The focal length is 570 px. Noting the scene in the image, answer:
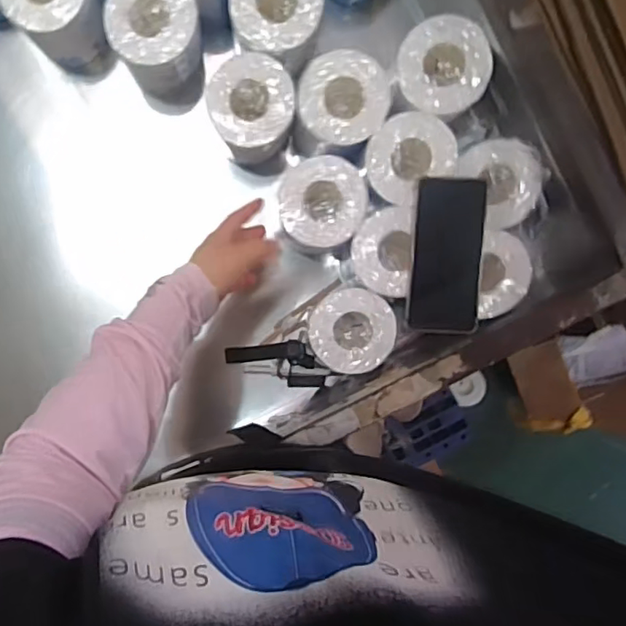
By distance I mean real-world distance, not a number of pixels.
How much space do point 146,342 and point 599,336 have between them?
1.336m

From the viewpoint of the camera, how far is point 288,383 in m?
0.748

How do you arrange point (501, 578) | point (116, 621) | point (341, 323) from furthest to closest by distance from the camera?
1. point (341, 323)
2. point (501, 578)
3. point (116, 621)

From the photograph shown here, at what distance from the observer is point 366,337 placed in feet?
2.181

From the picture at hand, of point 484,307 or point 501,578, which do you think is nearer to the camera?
point 501,578

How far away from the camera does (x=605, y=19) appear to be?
0.658 m

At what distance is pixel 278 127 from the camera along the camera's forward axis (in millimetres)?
657

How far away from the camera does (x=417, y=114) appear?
2.167ft

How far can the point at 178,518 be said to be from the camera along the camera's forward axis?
0.267 meters

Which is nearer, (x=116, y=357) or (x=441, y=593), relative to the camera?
(x=441, y=593)

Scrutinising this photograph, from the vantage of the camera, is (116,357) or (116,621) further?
(116,357)

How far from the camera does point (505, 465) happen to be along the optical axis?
5.003 ft

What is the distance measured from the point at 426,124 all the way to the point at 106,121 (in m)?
0.419

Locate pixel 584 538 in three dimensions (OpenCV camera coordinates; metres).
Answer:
(0.139, 0.120, 0.315)

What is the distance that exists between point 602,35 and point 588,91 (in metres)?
0.055

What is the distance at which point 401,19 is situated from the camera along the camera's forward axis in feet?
2.486

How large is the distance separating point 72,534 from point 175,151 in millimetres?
624

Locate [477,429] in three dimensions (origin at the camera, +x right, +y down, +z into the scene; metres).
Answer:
(0.414, 0.312, 1.540)

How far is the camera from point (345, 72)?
2.158 feet

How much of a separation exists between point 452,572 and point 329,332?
16.00 inches

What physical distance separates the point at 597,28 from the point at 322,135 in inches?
11.41

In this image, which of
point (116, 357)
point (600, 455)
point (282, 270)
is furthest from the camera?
point (600, 455)

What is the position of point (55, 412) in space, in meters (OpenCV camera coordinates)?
(-0.189, 0.074, 0.386)
